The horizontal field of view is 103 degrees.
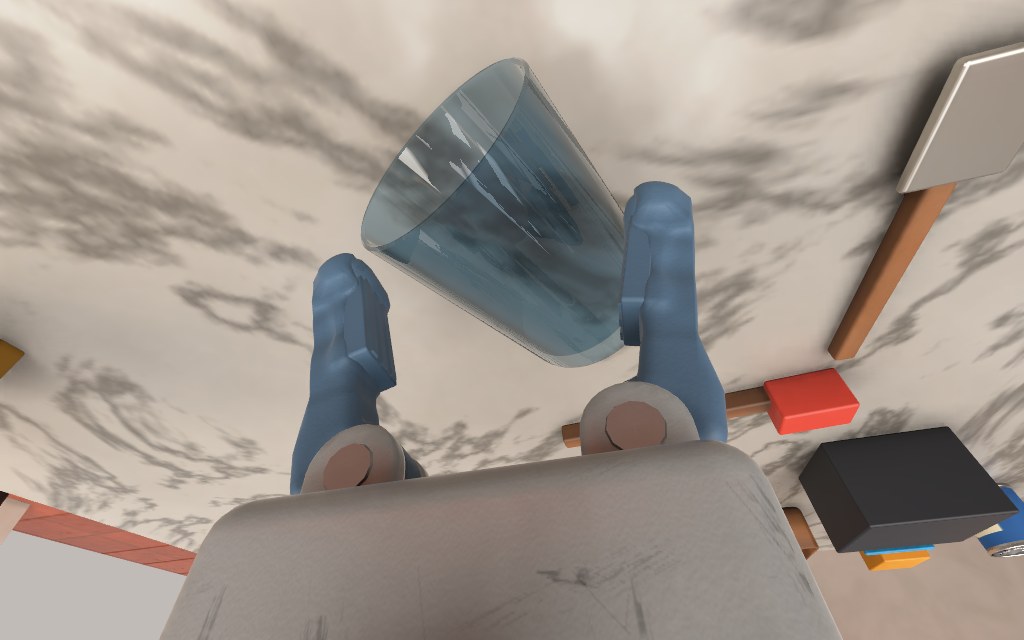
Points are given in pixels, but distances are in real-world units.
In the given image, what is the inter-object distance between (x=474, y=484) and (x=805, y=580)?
34 millimetres

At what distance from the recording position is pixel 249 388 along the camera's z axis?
0.272 metres

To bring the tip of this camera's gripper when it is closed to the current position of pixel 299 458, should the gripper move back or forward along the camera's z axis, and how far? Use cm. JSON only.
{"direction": "back", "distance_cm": 4.2}

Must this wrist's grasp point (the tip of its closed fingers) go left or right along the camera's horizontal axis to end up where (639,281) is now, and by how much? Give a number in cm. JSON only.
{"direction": "right", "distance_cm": 3.2}

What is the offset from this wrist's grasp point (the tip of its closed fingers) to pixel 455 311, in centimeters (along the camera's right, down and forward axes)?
(-2.7, 1.6, 10.5)

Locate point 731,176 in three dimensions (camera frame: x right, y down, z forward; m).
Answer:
(0.093, -0.061, 0.173)

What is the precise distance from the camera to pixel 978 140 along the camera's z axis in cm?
15.2

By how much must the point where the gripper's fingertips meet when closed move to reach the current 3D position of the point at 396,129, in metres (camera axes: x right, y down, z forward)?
(-0.039, -0.051, 0.033)

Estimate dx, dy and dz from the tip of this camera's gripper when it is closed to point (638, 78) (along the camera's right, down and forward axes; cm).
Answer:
(4.9, -6.4, 2.3)

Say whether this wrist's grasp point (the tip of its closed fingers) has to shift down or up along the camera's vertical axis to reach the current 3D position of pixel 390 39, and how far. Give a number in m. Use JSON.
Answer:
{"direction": "up", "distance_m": 0.070}

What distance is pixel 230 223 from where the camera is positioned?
18.1cm

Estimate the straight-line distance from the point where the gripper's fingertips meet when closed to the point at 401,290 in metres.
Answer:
0.106

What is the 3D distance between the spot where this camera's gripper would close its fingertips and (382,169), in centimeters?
7.6

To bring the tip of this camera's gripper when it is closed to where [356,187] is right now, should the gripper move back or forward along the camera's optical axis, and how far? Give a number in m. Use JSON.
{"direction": "forward", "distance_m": 0.050}

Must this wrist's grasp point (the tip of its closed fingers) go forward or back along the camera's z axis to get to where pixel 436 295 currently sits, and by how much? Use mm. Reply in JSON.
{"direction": "forward", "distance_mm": 96}

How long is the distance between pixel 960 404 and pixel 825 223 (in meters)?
0.266

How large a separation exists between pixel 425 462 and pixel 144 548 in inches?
173.02

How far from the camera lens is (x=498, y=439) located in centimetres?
33.6

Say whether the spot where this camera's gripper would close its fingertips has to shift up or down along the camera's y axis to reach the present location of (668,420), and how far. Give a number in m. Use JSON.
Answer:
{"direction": "down", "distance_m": 0.037}

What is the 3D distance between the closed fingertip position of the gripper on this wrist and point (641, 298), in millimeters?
51
